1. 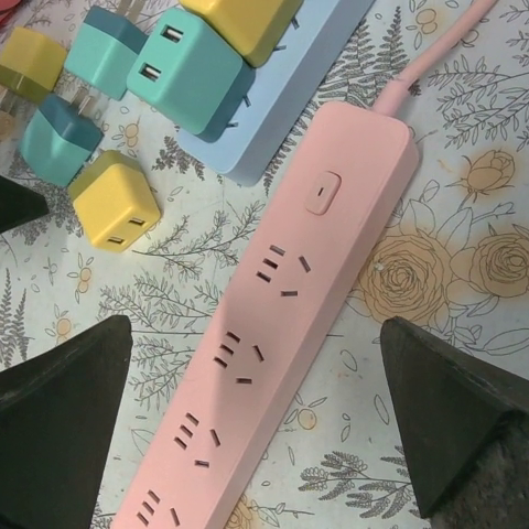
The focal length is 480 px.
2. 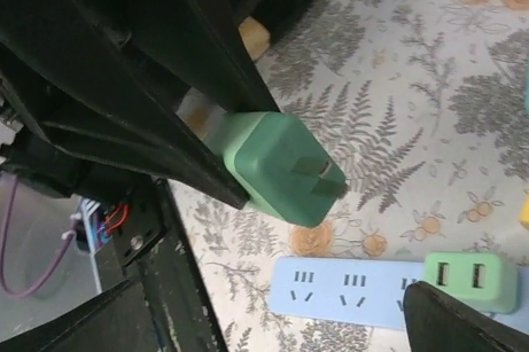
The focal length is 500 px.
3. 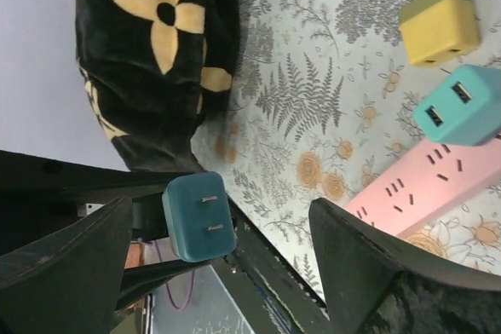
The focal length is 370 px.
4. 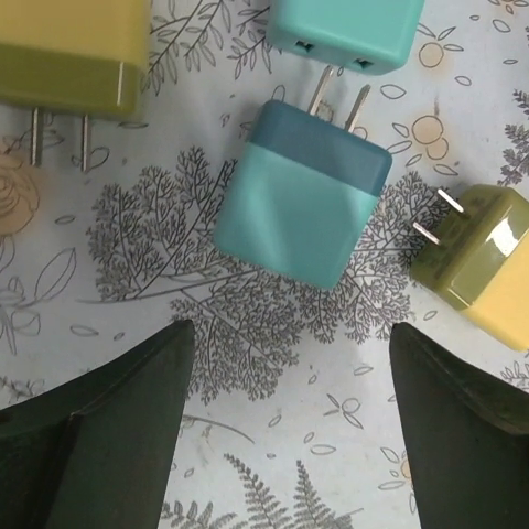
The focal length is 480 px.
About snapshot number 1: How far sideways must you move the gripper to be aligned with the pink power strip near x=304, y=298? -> right: 0.8 inches
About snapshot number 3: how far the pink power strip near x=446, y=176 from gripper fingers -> around 6.7 inches
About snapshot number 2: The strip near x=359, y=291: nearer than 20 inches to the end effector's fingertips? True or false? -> true
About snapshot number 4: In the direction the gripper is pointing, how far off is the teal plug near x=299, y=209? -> around 0.7 inches
